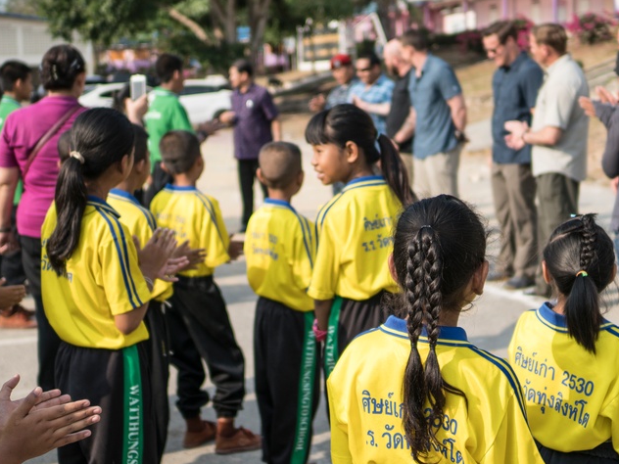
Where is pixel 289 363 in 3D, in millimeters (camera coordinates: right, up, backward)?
(-93, -600, -4045)

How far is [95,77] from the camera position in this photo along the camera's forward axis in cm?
3515

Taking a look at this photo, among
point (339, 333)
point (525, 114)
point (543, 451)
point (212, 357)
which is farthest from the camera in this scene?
point (525, 114)

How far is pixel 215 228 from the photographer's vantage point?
14.9ft

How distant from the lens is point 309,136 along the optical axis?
3.82 meters

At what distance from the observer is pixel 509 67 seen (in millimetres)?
7184

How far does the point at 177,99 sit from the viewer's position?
25.1 feet

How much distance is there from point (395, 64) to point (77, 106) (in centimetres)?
395

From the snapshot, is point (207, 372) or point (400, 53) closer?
point (207, 372)

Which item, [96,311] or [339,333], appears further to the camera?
[339,333]

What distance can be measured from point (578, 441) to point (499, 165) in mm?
4825

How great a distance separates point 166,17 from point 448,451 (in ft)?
93.1

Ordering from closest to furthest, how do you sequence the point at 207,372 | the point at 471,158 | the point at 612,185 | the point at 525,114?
the point at 207,372 < the point at 525,114 < the point at 612,185 < the point at 471,158

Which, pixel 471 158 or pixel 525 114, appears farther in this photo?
pixel 471 158

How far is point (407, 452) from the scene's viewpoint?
7.46ft

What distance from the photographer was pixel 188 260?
147 inches

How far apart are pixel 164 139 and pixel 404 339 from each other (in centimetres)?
273

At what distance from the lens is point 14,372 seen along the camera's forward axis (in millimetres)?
5765

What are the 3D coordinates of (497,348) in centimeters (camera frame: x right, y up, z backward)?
(124, -77, -595)

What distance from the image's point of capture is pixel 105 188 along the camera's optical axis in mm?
3289

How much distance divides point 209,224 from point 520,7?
120ft

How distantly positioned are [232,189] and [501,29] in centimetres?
730

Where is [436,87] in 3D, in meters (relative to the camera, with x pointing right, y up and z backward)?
(1.09, 1.24, -7.58)
